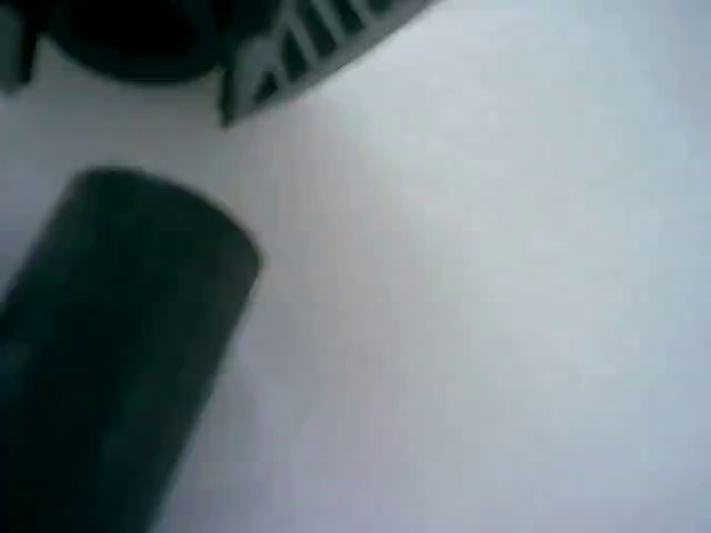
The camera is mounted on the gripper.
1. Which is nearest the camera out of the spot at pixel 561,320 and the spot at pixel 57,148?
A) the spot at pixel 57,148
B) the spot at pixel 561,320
A
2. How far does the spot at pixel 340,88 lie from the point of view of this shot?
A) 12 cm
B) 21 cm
A
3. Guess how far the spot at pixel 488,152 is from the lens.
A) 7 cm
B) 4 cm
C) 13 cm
C
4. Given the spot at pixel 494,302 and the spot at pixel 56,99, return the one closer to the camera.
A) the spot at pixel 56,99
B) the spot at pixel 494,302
A
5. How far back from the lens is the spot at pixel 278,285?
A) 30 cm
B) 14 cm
B
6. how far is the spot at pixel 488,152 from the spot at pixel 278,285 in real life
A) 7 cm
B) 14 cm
A
